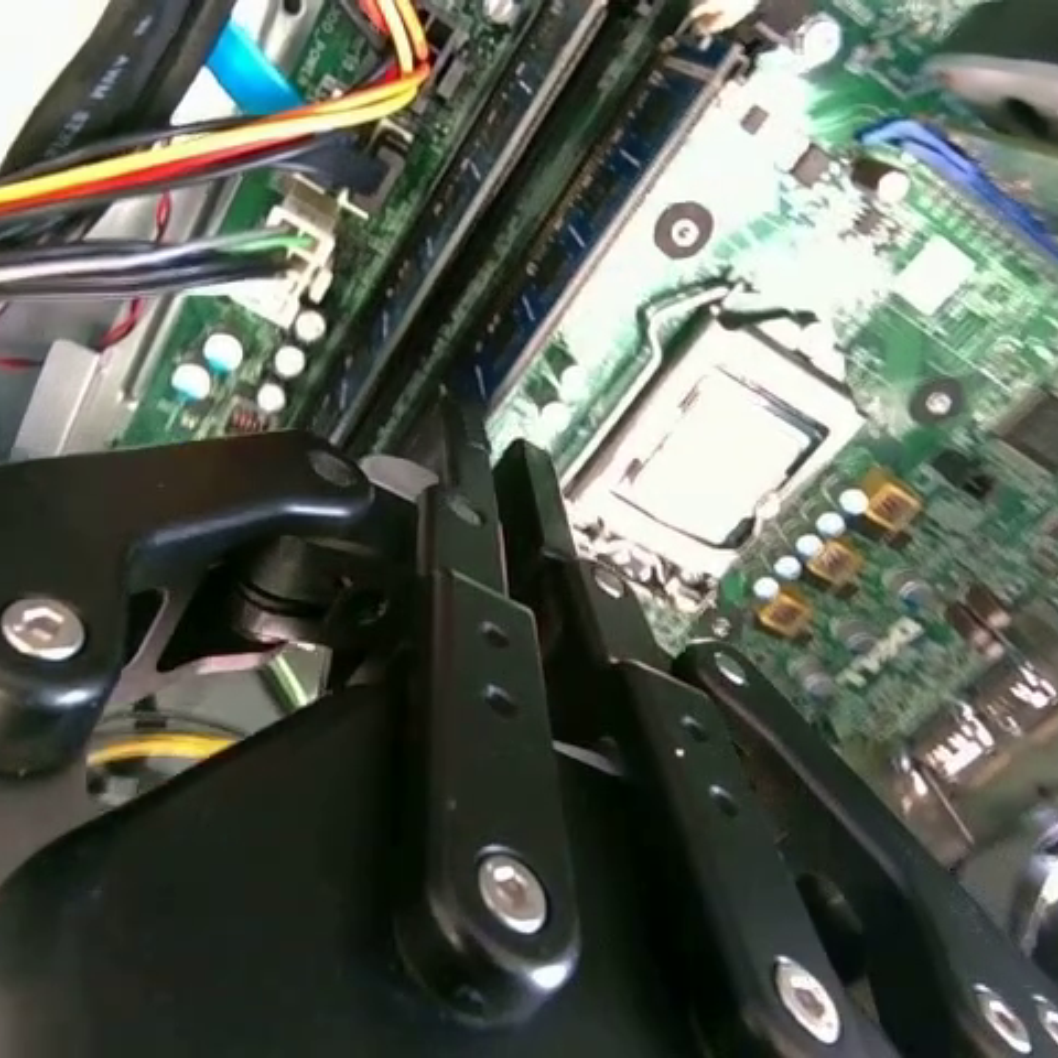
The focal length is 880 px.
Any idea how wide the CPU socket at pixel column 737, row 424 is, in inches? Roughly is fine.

2 in

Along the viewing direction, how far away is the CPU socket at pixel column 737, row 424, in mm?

192 mm

